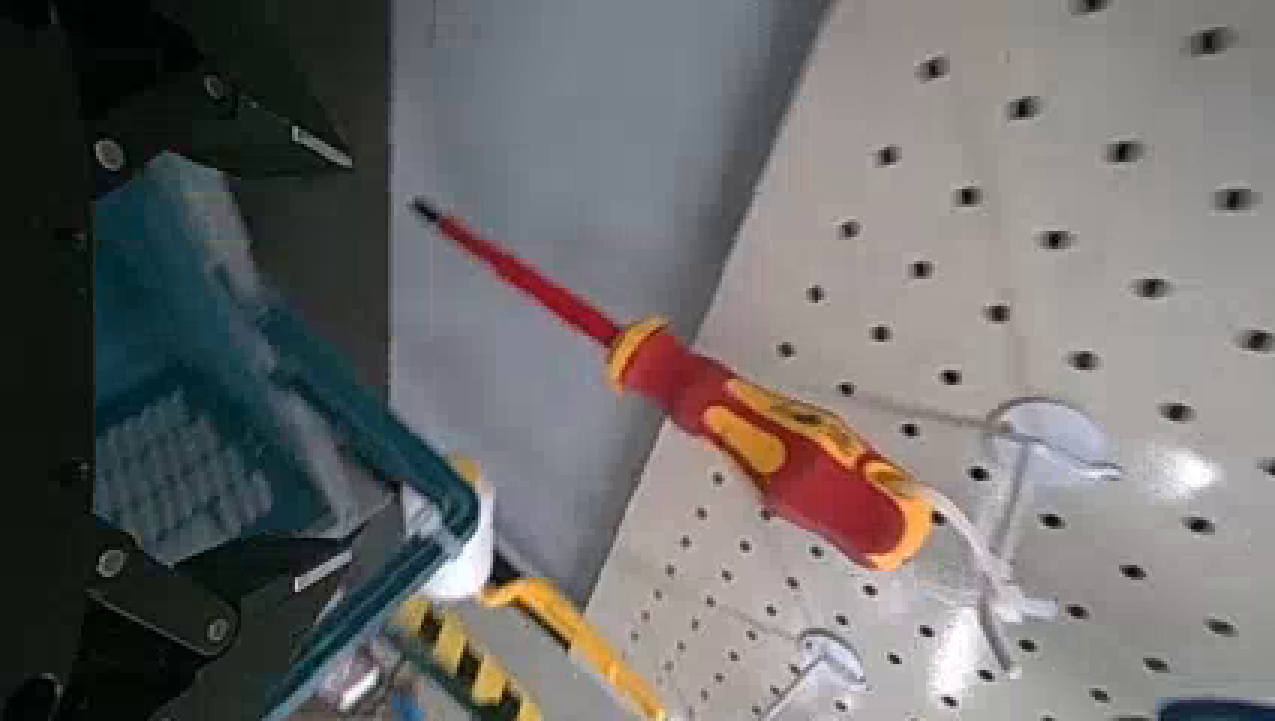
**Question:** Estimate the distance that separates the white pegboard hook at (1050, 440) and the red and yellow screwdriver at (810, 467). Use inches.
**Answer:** They're about 4.3 inches apart.

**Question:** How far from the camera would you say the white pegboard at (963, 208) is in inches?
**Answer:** Looks like 8.3 inches.

